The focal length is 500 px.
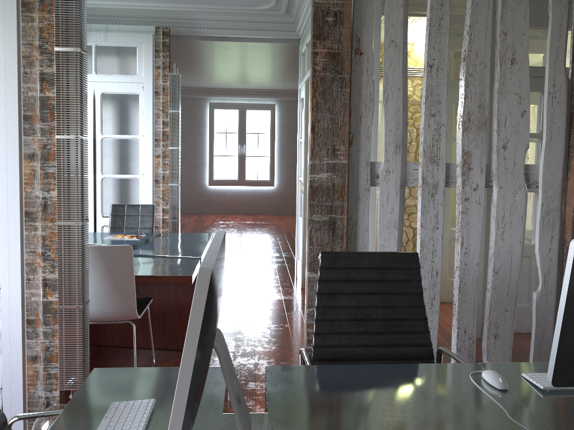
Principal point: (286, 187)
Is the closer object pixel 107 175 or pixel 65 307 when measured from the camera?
pixel 65 307

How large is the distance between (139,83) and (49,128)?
3.21 meters

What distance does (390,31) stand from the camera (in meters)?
2.32

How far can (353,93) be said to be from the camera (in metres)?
2.33

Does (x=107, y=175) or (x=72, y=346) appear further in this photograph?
(x=107, y=175)

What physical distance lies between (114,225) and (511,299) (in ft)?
12.0

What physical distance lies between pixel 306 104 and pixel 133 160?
2122 mm

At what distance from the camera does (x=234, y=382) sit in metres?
1.14

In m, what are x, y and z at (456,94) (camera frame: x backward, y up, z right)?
(-4.77, 0.89, 1.63)

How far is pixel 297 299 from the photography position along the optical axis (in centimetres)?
493

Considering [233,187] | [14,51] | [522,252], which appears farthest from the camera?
[233,187]

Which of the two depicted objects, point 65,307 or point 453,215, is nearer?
point 65,307

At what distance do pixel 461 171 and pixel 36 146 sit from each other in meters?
2.00

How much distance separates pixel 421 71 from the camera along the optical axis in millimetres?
5871

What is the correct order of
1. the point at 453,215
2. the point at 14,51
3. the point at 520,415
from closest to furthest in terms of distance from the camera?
1. the point at 520,415
2. the point at 14,51
3. the point at 453,215

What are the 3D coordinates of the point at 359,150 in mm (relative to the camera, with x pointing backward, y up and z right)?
(-2346, 175, 343)

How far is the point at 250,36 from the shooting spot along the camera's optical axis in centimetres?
569

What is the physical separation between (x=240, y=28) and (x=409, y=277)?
432 centimetres

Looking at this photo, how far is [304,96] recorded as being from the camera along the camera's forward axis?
5.18 metres

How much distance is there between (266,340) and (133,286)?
141cm

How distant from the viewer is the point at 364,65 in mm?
2321

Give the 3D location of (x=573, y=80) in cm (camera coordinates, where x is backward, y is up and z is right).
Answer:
(-240, 52, 139)

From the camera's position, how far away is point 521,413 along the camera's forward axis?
1.33 m
